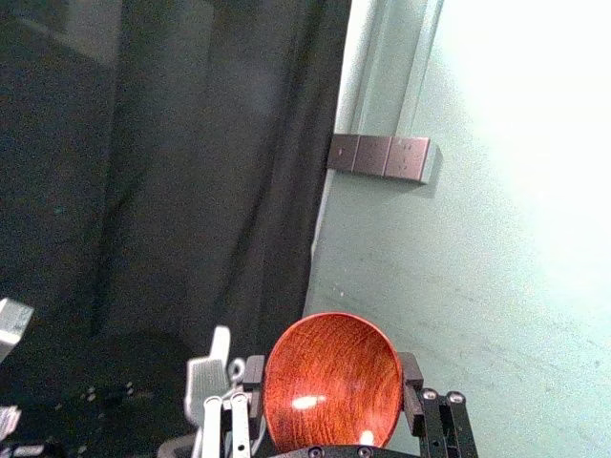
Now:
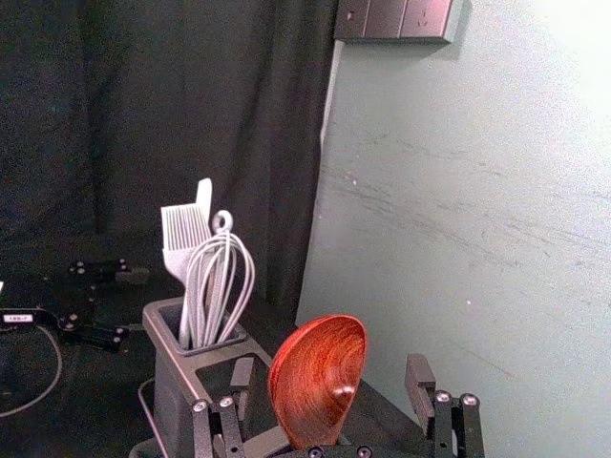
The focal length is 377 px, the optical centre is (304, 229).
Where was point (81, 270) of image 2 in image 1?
[91, 397]
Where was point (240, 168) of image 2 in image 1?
[234, 275]
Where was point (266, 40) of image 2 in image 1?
[267, 166]
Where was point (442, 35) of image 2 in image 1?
[419, 179]
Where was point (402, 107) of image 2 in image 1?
[385, 232]
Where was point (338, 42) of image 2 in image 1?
[330, 170]
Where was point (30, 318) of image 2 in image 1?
[40, 449]
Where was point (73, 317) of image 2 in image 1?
[83, 449]
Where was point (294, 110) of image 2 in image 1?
[288, 225]
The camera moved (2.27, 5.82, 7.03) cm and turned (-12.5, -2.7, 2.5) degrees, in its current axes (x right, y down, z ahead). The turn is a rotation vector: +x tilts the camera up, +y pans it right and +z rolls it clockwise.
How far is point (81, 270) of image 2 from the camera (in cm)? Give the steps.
Same point in image 1: (91, 397)
Lens distortion: small
With the camera's turn undone = (91, 397) rotated by (12.5, 2.7, -2.5) degrees = (133, 311)
Parallax in x = 133 - 81 = 52 px
Pixels from centre = 133 - 304 = -171 px
Depth = (focal length * move right - pixels from centre * move ahead) / parallax = (377 * 2.27 - (-171) * 7.03) / 52 = (855.79 - (-1202.13)) / 52 = 2057.92 / 52 = 39.6 cm
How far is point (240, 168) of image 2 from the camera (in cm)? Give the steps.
Same point in image 1: (234, 275)
Lens distortion: small
With the camera's turn undone = (234, 275) rotated by (12.5, 2.7, -2.5) degrees = (253, 195)
Parallax in y = 195 - 168 = 27 px
Pixels from centre = 195 - 229 = -34 px
Depth = (focal length * move down - pixels from centre * move ahead) / parallax = (377 * 5.82 - (-34) * 7.03) / 27 = (2194.14 - (-239.02)) / 27 = 2433.16 / 27 = 90.1 cm
